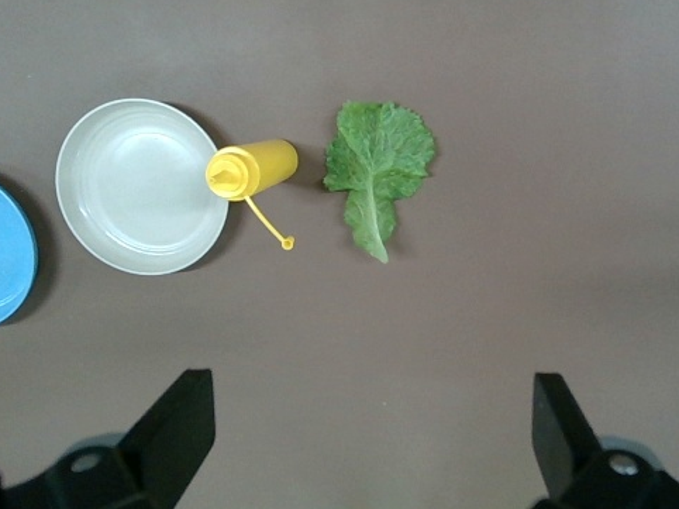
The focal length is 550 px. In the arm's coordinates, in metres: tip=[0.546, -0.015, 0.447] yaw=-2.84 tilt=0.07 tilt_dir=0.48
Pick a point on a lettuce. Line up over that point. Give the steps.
Lettuce: pixel (376, 164)
Where the gripper would land: (428, 189)
Gap right in the image: about -0.054 m
Gap up in the image: about 0.031 m
Image right, in the arm's axes = (cos(yaw), sin(yaw)) = (cos(-2.84), sin(-2.84)) = (-0.955, -0.297)
Image up, in the arm's axes = (-sin(yaw), cos(yaw)) = (0.297, -0.955)
Move = gap right * image right + gap up * image up = -0.054 * (-0.955, -0.297) + 0.031 * (0.297, -0.955) = (0.061, -0.014) m
New position = tip + move = (0.546, -0.015) + (0.061, -0.014) = (0.607, -0.029) m
Distance to move = sqrt(0.061^2 + (-0.014)^2) = 0.063 m
Lined up already (within 0.02 m)? 0.063 >= 0.02, so no
